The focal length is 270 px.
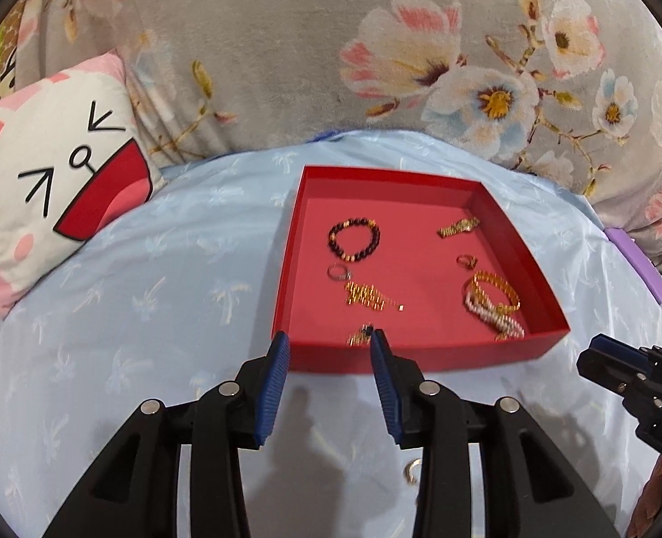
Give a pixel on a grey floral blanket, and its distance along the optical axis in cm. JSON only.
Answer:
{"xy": [329, 53], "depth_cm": 30.3}

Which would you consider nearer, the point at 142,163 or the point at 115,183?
the point at 115,183

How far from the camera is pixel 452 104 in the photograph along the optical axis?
1.154ft

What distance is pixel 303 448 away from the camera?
148 millimetres

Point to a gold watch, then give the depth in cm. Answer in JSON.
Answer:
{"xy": [458, 227], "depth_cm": 31.4}

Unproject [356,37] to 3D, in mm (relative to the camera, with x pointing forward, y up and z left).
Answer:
(278, 324, -37)

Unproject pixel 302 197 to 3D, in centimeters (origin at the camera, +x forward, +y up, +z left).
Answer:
(30.3, 8.2, 3.2)

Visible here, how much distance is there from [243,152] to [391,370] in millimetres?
455

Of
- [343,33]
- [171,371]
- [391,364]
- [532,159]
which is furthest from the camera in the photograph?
[532,159]

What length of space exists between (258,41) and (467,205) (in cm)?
39.0

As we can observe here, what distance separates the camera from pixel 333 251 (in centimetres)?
28.2

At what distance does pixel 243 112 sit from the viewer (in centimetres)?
37.5

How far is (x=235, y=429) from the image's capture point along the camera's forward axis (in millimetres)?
64

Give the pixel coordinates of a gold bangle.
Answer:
[497, 290]

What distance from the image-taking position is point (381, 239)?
30.1 cm

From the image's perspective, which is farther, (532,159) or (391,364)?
(532,159)

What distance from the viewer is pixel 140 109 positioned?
1.172 feet

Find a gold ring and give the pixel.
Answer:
(414,471)

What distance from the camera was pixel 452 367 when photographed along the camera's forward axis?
0.607 feet

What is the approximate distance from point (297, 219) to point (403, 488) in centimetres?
24.4

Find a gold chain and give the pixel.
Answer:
(366, 295)

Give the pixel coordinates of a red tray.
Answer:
[417, 355]

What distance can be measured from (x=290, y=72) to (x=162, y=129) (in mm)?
265
